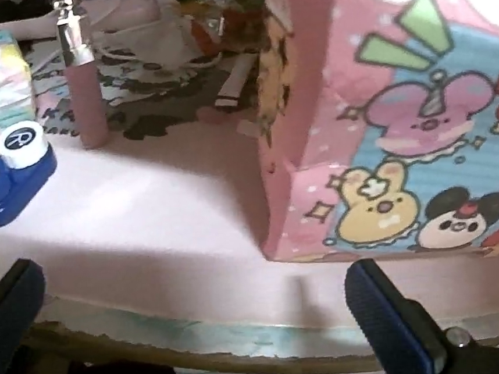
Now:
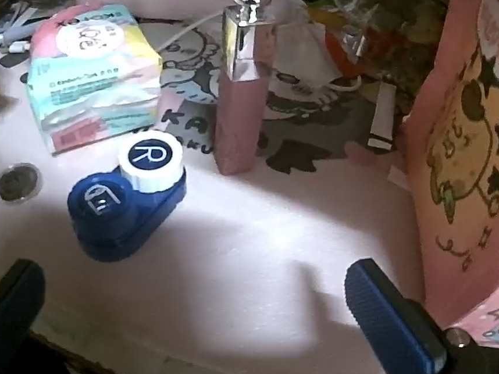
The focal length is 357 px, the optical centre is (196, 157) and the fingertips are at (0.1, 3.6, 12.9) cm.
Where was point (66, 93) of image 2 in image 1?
out of view
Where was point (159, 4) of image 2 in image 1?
[43, 24]
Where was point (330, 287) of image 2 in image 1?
[172, 223]
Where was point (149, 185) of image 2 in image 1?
[21, 162]
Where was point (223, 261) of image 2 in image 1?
[78, 213]
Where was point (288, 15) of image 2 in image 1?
[157, 14]
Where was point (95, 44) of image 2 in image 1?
out of view
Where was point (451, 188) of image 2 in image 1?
[266, 117]
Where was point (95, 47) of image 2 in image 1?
out of view
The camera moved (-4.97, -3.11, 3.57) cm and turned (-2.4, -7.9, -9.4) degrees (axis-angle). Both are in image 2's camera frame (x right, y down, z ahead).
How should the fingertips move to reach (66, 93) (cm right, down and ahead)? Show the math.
Same point in image 1: out of view, so can't triangulate
Depth by eye ≈ 16.0 cm
Right of the camera ≈ -6.2 cm
Down from the camera ≈ -3.0 cm
From the fingertips = (right, down, depth) - fingertips = (-6.2, -3.0, 16.0) - (0.1, 3.6, 12.9) = (-6.3, -6.6, 3.1) cm
Would the fingertips close on that exact spot? no
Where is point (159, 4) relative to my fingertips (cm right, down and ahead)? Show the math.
Same point in image 1: (43, 24)
Lens distortion: too large to triangulate
Depth by eye ≈ 28.6 cm
Right of the camera ≈ -3.2 cm
Down from the camera ≈ -13.1 cm
From the fingertips = (right, down, depth) - fingertips = (-3.2, -13.1, 28.6) - (0.1, 3.6, 12.9) = (-3.3, -16.7, 15.7) cm
Would the fingertips close on that exact spot? no
